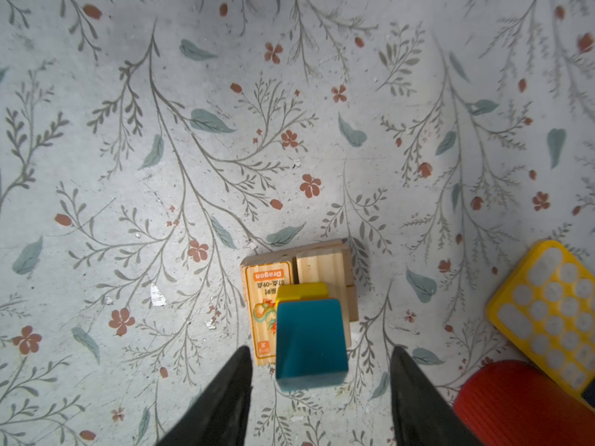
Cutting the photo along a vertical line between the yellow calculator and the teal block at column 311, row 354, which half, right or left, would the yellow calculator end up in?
right

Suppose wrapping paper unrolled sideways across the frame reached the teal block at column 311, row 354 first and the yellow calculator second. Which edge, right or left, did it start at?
left

